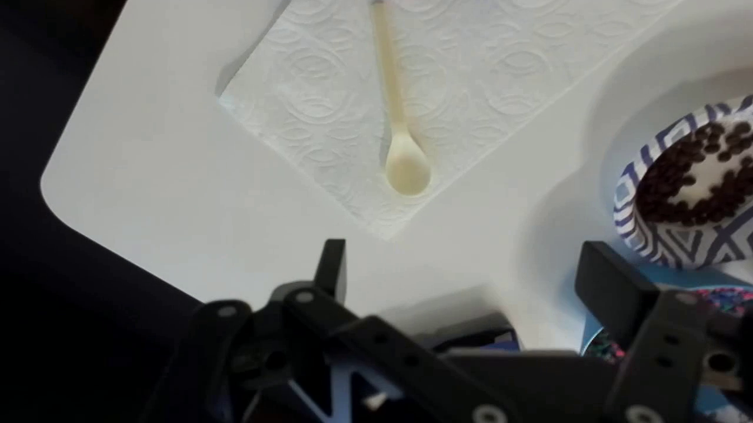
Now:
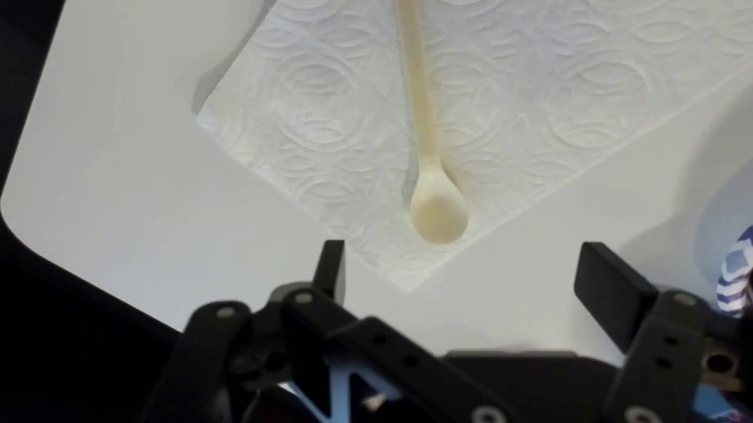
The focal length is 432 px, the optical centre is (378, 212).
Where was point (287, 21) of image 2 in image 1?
[292, 23]
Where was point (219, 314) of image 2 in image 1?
on the gripper
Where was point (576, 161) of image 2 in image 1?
[506, 125]
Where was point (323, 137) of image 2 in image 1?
[318, 112]
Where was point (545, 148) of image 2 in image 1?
[483, 116]
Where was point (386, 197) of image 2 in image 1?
[367, 159]
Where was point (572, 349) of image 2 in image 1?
[518, 287]
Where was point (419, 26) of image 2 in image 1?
[388, 26]
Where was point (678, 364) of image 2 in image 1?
on the gripper
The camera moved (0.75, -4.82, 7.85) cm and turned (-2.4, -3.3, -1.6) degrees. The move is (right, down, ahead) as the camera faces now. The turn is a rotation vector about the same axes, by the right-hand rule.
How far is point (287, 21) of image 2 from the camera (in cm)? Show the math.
Match in image 1: (292, 23)
Lens distortion: small
Without the rotation = (292, 23) rotated by (2.4, 3.3, 1.6) degrees = (322, 1)
Shift in x = 322 - 287 = 35 px
Pixels from centre = 322 - 378 = -56 px
Depth = (focal length * move right - pixels from centre * move ahead) / shift = (432 * 0.75 - (-56) * 7.85) / 35 = (324 - (-439.6)) / 35 = 763.6 / 35 = 21.8 cm
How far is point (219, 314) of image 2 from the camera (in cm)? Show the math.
Match in image 1: it moves with the camera, so can't triangulate
Depth by eye ≈ 10.6 cm
